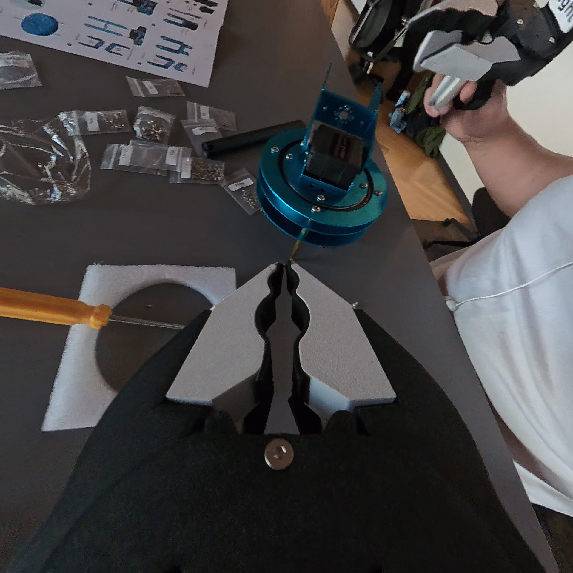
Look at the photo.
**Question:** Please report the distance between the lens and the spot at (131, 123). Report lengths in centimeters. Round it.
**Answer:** 29

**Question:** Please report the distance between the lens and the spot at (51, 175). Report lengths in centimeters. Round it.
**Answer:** 23

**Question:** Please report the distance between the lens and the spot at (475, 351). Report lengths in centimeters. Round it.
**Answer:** 25

